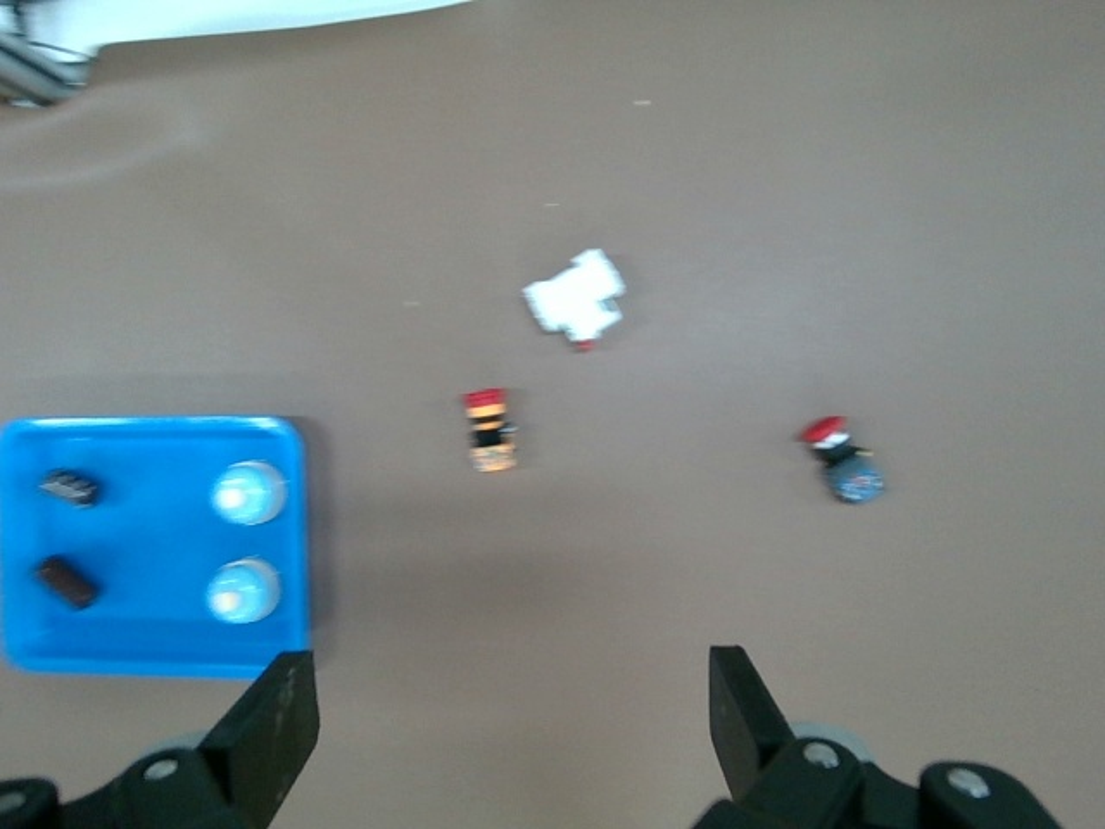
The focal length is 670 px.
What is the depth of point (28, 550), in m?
0.697
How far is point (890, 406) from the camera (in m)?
0.617
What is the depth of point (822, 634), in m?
0.632
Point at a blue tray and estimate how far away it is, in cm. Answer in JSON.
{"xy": [151, 544], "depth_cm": 69.9}
